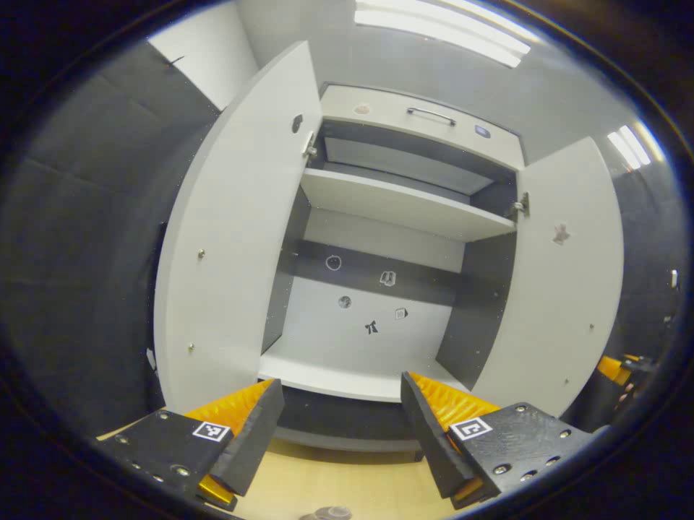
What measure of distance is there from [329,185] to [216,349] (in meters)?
0.413

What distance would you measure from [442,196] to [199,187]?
716 millimetres

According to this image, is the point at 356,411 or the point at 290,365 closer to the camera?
the point at 290,365

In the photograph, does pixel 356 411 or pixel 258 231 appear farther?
pixel 356 411

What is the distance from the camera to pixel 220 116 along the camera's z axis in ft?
0.490

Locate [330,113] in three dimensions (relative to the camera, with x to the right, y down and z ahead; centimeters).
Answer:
(-3.4, -38.7, 43.7)

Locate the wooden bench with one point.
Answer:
(335,483)

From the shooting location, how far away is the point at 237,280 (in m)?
0.267

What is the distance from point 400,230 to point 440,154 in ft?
0.951

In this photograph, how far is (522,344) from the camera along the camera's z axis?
1.023ft

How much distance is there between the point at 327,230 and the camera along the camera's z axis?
0.686 m

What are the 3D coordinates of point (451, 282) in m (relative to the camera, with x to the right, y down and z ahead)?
(0.337, 0.079, 0.689)

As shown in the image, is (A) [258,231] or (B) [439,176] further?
(B) [439,176]

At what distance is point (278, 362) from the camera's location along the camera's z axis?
0.484 meters

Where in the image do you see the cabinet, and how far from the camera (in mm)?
(378, 288), 682 mm

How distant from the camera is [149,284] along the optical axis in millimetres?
702

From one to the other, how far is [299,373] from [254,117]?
0.536 meters

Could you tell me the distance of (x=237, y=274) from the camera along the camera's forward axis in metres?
0.263

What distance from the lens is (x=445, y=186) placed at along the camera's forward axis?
67.7 cm
